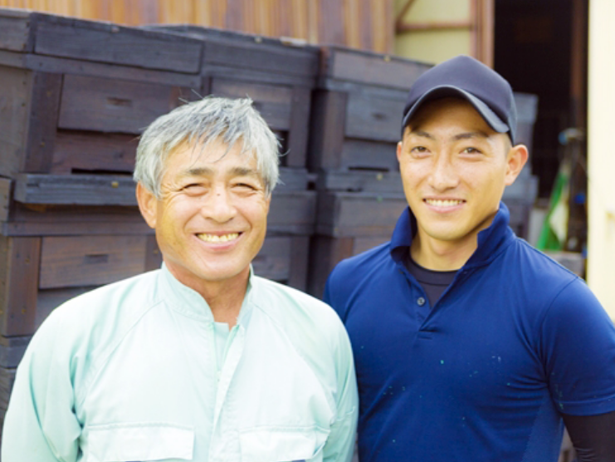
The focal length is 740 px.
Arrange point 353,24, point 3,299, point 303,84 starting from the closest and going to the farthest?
point 3,299
point 303,84
point 353,24

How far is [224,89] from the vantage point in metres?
3.56

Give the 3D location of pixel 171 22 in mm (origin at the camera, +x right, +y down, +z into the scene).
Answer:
(-925, -1413, 5022)

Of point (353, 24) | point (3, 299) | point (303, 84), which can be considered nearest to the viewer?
point (3, 299)

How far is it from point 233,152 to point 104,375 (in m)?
0.63

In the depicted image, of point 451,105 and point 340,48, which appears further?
point 340,48

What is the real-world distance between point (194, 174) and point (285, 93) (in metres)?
2.05

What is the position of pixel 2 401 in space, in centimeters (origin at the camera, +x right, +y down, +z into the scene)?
(-120, 67, 290)

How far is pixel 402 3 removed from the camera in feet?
24.9

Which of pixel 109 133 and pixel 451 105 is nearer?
pixel 451 105

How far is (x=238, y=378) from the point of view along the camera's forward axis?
6.07ft

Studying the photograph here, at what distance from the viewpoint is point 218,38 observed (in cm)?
365

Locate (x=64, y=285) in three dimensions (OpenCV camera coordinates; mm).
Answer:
(-1012, 226, 3072)

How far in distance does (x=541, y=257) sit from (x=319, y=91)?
7.17 ft

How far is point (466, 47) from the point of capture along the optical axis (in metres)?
7.17

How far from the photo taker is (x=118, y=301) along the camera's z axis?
6.15 ft

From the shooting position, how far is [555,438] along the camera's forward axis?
1.97 metres

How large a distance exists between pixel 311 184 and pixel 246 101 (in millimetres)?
2070

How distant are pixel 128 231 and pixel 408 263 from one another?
5.02ft

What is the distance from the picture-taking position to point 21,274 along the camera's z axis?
115 inches

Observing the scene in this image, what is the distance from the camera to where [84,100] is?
3036 mm

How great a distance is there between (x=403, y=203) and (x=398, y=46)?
12.3 feet
